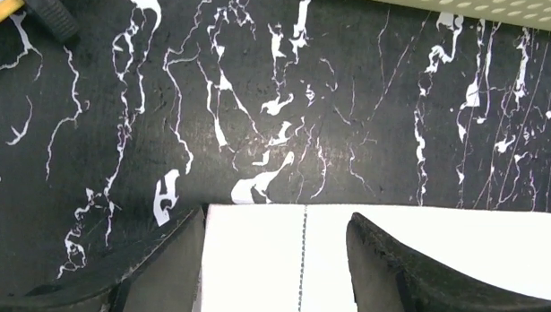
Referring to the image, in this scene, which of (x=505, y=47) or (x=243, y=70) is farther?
(x=505, y=47)

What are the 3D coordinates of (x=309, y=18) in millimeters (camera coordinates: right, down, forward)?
(22, -90, 257)

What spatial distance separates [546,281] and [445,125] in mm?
165

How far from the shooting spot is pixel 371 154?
0.269 meters

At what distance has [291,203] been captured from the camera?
252 millimetres

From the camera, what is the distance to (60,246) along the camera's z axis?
0.213 metres

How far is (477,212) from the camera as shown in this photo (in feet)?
0.963

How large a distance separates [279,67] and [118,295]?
196mm

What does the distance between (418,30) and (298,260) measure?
7.26 inches

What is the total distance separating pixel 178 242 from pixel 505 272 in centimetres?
29.0

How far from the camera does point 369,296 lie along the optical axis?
0.111 m

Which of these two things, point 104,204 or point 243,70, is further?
point 243,70

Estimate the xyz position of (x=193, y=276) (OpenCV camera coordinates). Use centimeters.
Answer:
(-3.0, 4.4, 13.8)

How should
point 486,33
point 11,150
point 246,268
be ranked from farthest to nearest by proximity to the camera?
point 486,33 → point 246,268 → point 11,150

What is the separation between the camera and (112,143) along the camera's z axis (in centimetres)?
22.1

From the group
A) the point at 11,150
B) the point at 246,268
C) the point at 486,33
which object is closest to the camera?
the point at 11,150

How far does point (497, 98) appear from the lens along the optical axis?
302 mm

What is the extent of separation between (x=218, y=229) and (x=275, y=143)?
0.065 meters

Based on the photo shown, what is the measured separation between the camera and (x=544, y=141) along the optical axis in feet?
1.037

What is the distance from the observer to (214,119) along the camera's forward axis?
9.38 inches

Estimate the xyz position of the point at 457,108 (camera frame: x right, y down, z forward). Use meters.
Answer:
(0.137, -0.035, 0.291)

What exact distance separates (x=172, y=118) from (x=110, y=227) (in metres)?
0.072
